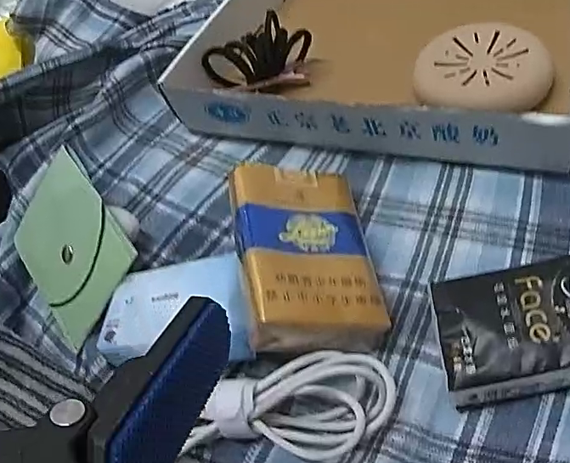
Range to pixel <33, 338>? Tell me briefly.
It's roughly 262 mm from the lens.
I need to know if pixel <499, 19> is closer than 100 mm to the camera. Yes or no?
No.
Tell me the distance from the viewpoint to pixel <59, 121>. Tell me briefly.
355 mm, roughly.
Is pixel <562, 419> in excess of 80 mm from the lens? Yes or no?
Yes.
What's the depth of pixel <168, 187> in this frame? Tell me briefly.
The depth is 310 mm.
